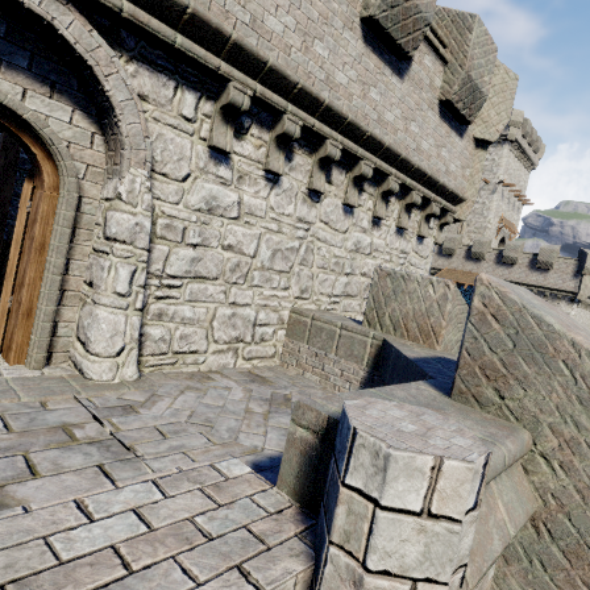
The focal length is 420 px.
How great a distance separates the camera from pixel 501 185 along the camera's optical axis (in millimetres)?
44892

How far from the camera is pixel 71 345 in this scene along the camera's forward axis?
5.35 metres

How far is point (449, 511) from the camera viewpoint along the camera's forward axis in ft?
5.28

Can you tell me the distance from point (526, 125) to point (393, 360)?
50.4 metres

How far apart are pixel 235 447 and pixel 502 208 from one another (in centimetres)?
5029

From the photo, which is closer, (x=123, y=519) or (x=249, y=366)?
(x=123, y=519)

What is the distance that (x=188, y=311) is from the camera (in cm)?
599

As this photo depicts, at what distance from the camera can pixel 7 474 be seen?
3100 mm

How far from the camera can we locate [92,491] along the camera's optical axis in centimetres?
219

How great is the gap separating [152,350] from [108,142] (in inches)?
103

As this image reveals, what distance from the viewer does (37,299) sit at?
509 centimetres

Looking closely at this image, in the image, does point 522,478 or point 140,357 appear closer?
point 522,478

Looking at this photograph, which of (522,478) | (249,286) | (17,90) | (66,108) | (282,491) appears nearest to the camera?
(282,491)

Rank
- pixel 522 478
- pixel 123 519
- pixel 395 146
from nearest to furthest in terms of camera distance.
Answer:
pixel 123 519 < pixel 522 478 < pixel 395 146

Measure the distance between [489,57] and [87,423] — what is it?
10298mm

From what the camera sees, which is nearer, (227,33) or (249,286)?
(227,33)

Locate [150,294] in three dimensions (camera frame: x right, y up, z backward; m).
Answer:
(-1.82, 0.02, -5.54)

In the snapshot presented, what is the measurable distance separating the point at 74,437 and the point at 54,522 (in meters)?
2.08

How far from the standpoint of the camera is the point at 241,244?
6.38 m

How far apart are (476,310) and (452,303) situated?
285 cm

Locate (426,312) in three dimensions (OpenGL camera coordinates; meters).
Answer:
(1.89, -0.25, -5.94)

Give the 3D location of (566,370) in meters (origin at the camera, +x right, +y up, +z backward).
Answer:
(1.77, -0.49, -2.63)

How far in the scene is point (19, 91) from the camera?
4.47m
